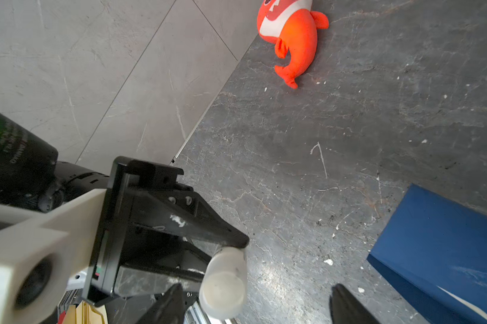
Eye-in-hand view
> Does moving the translucent cap located at (224, 282) a short way to the right in the image take it farther from the dark blue envelope?
no
> If you average the pixel positions of the dark blue envelope and the translucent cap located at (224, 282), is the result to the right or left of the dark blue envelope?
left
> First claim: the translucent cap located at (224, 282) is closer to the camera than the dark blue envelope. Second claim: the dark blue envelope is closer to the camera than the translucent cap located at (224, 282). Which should be rejected, the first claim or the second claim?
the second claim
